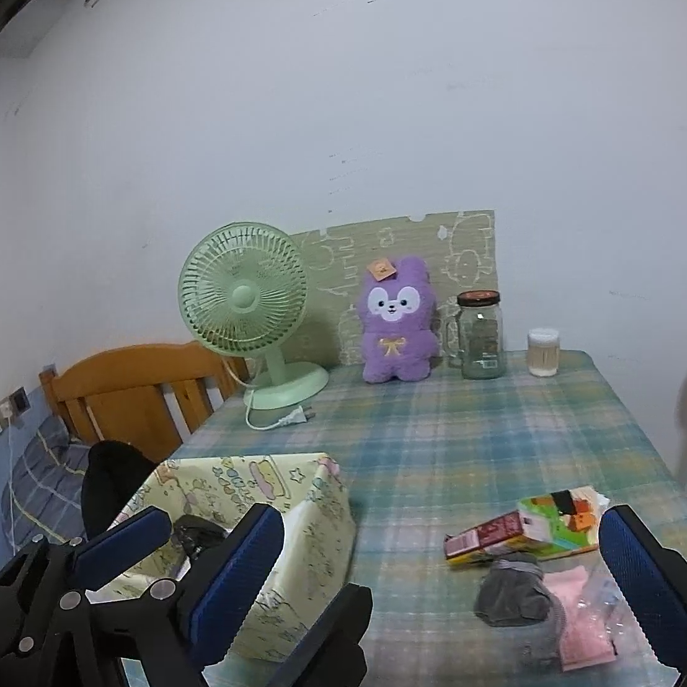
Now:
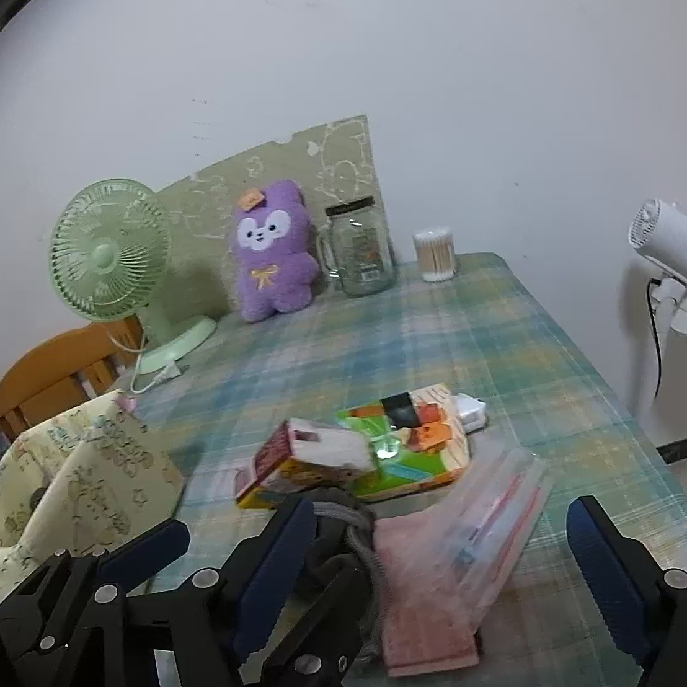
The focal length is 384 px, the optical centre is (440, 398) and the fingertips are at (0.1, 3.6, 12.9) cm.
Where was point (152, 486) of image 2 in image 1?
[344, 536]
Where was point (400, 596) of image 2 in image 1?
[569, 622]
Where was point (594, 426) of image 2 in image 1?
[674, 519]
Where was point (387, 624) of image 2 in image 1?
[562, 638]
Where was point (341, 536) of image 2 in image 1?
[532, 584]
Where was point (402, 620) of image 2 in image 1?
[570, 636]
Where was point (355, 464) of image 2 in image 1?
[546, 538]
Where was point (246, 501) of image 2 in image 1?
[459, 558]
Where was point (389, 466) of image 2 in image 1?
[556, 539]
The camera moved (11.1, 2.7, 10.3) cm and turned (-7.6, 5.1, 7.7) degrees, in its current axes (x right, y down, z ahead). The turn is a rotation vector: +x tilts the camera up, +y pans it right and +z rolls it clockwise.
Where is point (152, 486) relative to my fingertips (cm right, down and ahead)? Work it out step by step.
In image 1: (344, 536)
Lens distortion: too large to triangulate
Depth by eye ≈ 21.5 cm
Right of the camera ≈ -20.9 cm
Down from the camera ≈ 6.4 cm
From the fingertips = (right, down, depth) - fingertips = (-20.9, 6.4, 21.5) - (0.1, 3.6, 12.9) = (-21.0, 2.8, 8.6) cm
Is that point where the fingertips would close? no
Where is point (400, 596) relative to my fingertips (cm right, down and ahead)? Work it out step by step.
In image 1: (569, 622)
Lens distortion: too large to triangulate
Depth by eye ≈ 16.1 cm
Right of the camera ≈ -1.8 cm
Down from the camera ≈ 9.2 cm
From the fingertips = (right, down, depth) - fingertips = (-1.8, 9.2, 16.1) - (0.1, 3.6, 12.9) = (-1.9, 5.6, 3.2) cm
Is that point where the fingertips would close? no
